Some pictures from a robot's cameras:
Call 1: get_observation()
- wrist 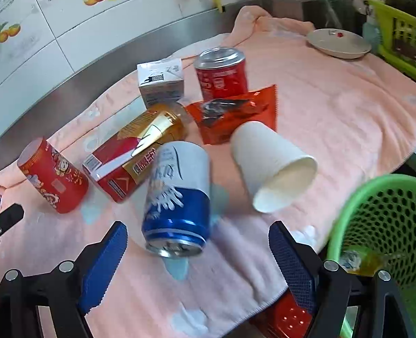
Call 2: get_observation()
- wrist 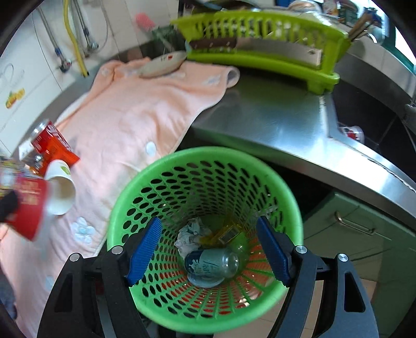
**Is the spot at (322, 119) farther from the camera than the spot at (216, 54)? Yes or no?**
no

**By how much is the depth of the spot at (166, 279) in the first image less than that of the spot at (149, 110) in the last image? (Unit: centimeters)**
8.8 cm

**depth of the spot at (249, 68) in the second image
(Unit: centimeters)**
about 36.2 cm

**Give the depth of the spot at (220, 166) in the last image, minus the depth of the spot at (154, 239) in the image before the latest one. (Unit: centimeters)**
10.1 cm

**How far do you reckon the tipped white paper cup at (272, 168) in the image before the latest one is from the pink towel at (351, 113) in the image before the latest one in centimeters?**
about 21.4 cm

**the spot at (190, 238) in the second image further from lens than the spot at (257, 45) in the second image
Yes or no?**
yes

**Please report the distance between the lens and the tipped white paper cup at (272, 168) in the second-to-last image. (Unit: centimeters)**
about 17.6 cm

